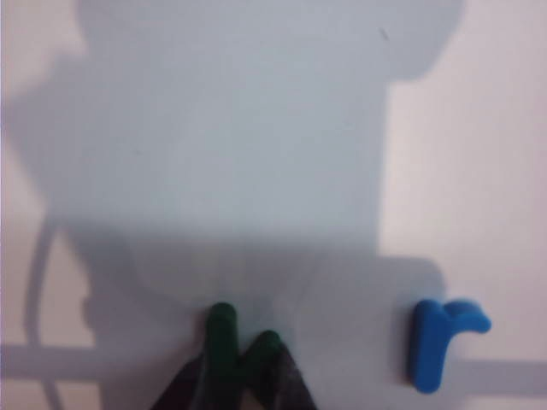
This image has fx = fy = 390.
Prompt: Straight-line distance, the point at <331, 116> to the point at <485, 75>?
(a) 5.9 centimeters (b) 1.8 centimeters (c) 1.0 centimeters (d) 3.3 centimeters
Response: d

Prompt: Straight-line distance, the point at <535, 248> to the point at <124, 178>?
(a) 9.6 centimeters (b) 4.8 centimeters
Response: a

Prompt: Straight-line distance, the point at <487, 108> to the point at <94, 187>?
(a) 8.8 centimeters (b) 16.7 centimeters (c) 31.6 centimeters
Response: a

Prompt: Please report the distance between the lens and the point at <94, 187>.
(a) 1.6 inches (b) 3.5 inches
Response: b

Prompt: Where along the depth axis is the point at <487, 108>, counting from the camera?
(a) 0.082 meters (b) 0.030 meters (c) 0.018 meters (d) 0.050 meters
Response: a

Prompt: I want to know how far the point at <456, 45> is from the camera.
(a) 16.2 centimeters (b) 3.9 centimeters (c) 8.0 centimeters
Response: c

